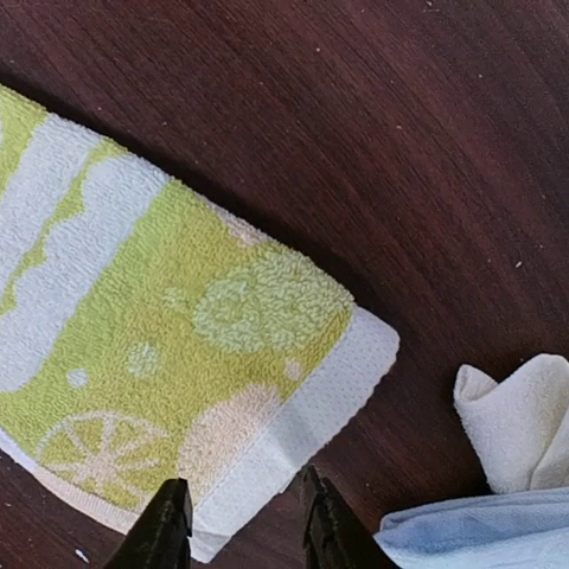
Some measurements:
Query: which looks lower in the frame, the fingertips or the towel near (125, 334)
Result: the fingertips
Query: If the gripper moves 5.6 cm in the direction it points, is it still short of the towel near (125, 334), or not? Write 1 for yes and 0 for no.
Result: 0
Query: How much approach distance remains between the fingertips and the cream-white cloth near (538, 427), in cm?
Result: 2.4 cm
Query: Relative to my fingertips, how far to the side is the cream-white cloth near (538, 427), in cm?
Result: right by 11.4 cm
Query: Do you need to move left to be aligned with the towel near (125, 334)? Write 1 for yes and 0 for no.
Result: 1
